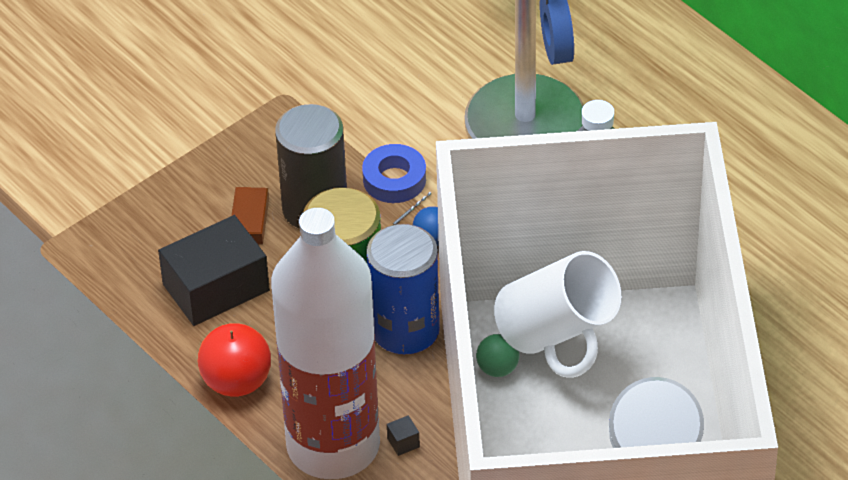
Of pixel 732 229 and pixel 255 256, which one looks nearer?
pixel 732 229

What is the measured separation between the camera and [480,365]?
114.51 inches

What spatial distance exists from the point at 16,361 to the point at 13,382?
0.118 ft

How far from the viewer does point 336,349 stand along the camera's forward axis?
8.904ft

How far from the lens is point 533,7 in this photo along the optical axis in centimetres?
301.4

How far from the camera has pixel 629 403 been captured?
2751mm

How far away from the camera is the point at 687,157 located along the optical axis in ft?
9.374

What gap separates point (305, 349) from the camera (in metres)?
2.715

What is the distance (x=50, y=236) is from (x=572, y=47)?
0.574 m

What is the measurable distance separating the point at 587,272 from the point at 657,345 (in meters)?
0.118

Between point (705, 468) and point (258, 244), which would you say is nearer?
point (705, 468)

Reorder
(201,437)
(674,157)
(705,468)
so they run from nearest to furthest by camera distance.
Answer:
(705,468), (674,157), (201,437)

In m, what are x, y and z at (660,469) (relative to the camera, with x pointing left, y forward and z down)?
(-0.200, 2.601, 0.194)

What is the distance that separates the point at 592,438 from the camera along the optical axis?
2.874 metres

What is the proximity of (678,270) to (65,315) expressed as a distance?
1382mm

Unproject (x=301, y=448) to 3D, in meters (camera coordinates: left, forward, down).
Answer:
(0.113, 2.833, 0.192)

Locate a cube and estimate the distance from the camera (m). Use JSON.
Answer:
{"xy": [403, 435], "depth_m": 2.856}

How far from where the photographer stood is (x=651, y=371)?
2.926 m
